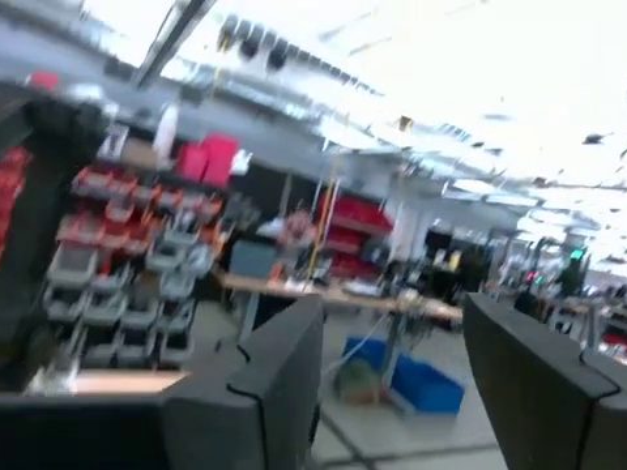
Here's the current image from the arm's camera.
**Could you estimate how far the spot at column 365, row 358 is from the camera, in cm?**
Approximately 325.1 centimetres.

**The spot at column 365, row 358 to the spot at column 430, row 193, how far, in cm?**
My estimate is 258.0 centimetres.

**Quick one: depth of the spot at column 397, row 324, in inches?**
I'd estimate 119.1 inches.

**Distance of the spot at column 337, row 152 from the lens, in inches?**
197.5 inches.

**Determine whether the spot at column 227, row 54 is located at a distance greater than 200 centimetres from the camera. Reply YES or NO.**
YES.

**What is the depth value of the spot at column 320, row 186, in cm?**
About 500.4 centimetres.

